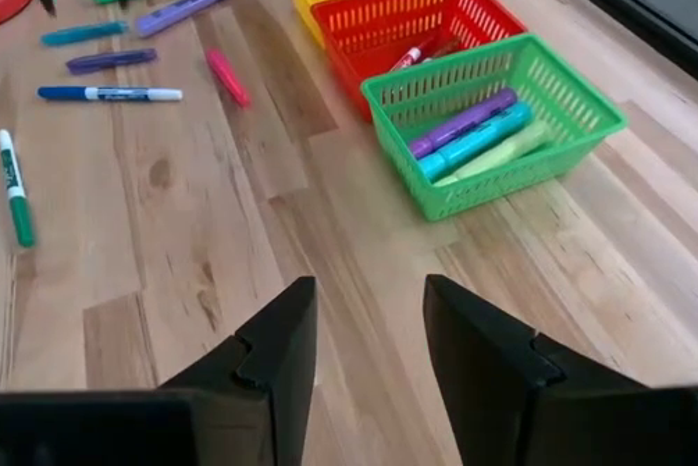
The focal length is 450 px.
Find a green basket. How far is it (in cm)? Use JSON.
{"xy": [421, 95], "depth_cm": 35.5}
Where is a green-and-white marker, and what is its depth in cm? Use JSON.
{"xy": [20, 207], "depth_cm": 34.1}
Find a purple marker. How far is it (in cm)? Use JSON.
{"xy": [470, 118], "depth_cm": 35.8}
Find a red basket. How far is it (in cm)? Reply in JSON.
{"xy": [377, 21], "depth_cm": 42.0}
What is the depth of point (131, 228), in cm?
33.5
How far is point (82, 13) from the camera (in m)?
0.51
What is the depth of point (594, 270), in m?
0.30
